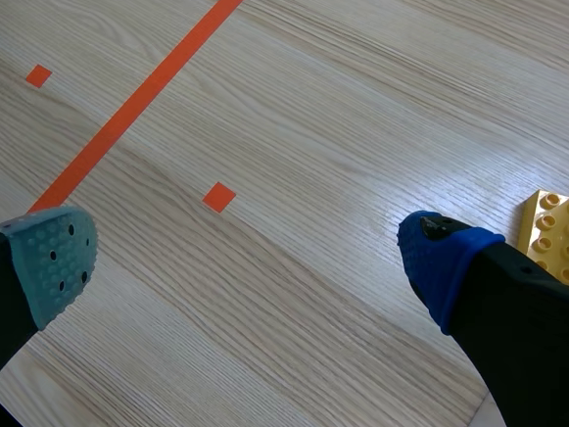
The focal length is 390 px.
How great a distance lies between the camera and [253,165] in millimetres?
308

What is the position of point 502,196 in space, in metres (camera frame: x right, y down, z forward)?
(0.164, -0.013, 0.287)

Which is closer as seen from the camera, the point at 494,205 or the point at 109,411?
the point at 109,411

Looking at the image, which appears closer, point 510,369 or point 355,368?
point 510,369

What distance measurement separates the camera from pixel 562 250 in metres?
0.25

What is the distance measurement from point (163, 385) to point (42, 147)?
0.738 ft

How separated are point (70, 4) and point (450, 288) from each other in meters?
0.44

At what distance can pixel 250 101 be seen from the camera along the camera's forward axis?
326 mm

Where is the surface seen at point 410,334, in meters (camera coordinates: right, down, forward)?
(0.087, 0.083, 0.262)

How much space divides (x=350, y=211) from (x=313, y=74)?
4.97 inches

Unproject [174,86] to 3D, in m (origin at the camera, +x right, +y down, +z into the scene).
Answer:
(-0.097, -0.112, 0.336)

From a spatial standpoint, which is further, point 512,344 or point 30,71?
point 30,71

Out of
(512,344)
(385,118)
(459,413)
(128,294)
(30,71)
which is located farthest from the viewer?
(30,71)

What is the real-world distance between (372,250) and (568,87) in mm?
213

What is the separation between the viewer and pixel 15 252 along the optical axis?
0.08 metres

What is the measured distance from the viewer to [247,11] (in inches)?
14.04

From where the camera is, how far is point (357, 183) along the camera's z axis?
0.30 m

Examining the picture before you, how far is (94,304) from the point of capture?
0.28 metres

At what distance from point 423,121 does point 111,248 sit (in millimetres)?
267

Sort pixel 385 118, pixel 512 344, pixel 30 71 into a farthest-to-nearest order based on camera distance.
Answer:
1. pixel 30 71
2. pixel 385 118
3. pixel 512 344

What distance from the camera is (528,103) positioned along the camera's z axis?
30.8cm

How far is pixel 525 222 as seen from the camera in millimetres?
272

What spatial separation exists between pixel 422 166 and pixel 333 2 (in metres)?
0.18
